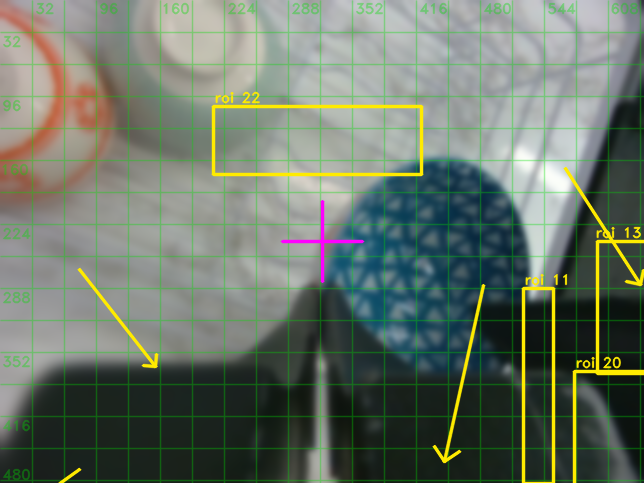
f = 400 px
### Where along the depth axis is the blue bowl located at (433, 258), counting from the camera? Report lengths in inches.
Roughly 8.5in.

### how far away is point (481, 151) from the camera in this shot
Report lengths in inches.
Roughly 14.5in.

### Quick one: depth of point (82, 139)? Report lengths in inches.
Roughly 8.5in.

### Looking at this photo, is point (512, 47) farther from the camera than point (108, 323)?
Yes.

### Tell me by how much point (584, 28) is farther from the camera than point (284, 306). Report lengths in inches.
Roughly 3.9in.

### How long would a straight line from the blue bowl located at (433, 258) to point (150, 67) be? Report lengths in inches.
Roughly 7.3in.

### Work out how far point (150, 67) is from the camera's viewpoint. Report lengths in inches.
Roughly 8.3in.

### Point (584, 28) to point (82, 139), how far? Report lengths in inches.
Roughly 18.9in.

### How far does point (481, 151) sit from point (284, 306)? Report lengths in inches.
Roughly 9.1in.

